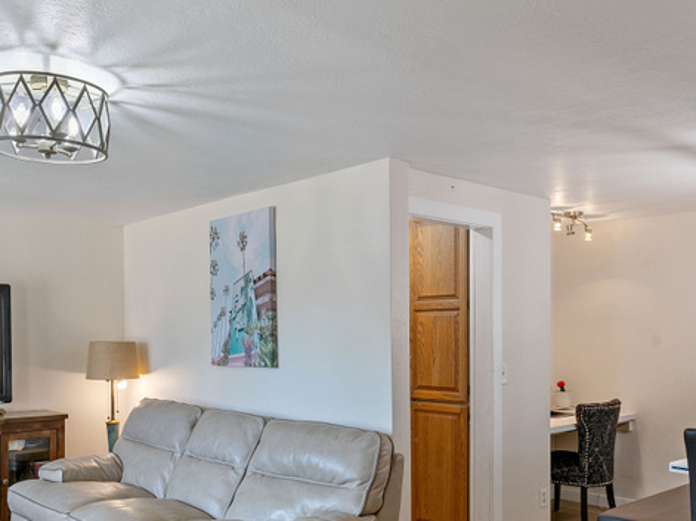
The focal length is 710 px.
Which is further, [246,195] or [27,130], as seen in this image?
[246,195]

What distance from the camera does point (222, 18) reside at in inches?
79.5

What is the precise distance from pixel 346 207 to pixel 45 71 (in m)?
1.75

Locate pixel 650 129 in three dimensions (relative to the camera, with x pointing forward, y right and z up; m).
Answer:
(3.22, 1.27, 0.54)

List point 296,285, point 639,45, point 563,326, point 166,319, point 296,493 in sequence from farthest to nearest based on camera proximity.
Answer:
point 563,326 → point 166,319 → point 296,285 → point 296,493 → point 639,45

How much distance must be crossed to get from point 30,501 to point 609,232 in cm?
463

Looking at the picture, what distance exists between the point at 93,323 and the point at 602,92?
4.02m

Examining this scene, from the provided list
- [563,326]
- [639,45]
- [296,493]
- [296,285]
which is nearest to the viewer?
[639,45]

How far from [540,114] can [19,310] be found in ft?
12.5

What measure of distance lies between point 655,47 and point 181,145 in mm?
1927

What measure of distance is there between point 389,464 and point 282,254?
1.40 meters

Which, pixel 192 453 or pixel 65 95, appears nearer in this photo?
pixel 65 95

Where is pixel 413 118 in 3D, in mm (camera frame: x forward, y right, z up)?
(2967, 248, 553)

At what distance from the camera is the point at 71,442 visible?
510 centimetres

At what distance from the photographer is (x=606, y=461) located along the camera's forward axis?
4863mm

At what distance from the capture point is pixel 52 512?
11.9 feet

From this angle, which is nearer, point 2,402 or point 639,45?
point 639,45

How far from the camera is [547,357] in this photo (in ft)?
15.4

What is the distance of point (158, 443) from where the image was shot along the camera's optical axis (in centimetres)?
426

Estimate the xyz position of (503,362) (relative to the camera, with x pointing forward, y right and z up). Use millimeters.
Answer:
(4326, 921, -627)

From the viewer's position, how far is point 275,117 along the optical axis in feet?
9.50

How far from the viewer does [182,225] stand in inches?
193

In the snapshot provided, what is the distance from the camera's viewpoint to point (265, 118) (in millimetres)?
2909
